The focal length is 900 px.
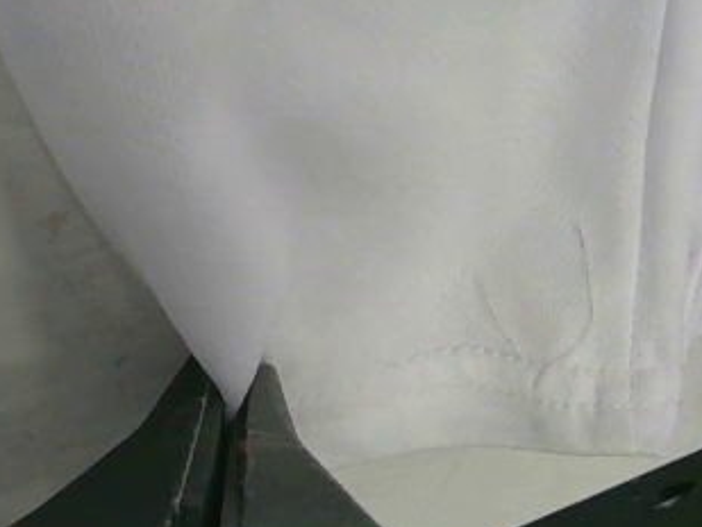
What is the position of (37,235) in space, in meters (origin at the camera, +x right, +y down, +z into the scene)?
(-0.044, -0.004, 0.121)

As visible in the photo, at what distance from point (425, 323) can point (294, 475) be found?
0.08 metres

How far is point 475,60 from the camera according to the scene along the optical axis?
0.15m

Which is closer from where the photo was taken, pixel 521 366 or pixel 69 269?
pixel 69 269

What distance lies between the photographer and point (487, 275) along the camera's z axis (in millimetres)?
176

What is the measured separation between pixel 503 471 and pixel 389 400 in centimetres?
4.9

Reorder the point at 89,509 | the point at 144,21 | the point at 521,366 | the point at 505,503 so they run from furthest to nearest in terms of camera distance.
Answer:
the point at 505,503, the point at 521,366, the point at 144,21, the point at 89,509

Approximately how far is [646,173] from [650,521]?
4.94 inches

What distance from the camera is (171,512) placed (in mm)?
82

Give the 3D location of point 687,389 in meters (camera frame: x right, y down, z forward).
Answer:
(0.086, 0.033, 0.238)

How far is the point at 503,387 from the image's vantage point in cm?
18.5

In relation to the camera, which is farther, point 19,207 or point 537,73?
point 537,73

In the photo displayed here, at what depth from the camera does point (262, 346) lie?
14.9 cm

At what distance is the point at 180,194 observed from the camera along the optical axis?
0.417 ft

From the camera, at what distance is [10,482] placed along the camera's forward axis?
0.447 feet

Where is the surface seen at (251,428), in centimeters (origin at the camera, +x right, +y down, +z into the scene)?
(-1.2, 2.0, 10.8)

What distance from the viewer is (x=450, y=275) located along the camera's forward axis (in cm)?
17.1

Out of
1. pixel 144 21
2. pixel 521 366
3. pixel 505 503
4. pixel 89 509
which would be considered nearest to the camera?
pixel 89 509

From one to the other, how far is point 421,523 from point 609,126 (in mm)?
95

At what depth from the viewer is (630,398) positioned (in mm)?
197

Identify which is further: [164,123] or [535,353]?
[535,353]

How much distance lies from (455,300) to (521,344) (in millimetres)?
19

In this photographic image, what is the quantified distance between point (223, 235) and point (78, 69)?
0.03 metres
